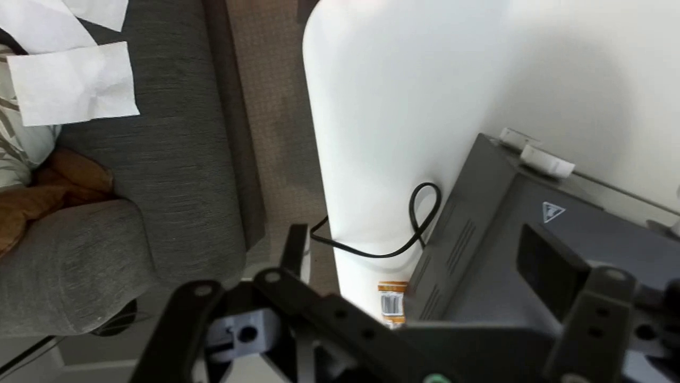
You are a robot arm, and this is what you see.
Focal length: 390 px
Would you mind estimating how wide the paper towel sheet @ [74, 84] is?
about 0.15 m
Longest visible extent of the paper towel sheet @ [74, 84]?
about 0.26 m
Where along the depth axis is the paper towel sheet @ [74, 84], counting from the camera?
about 0.85 m
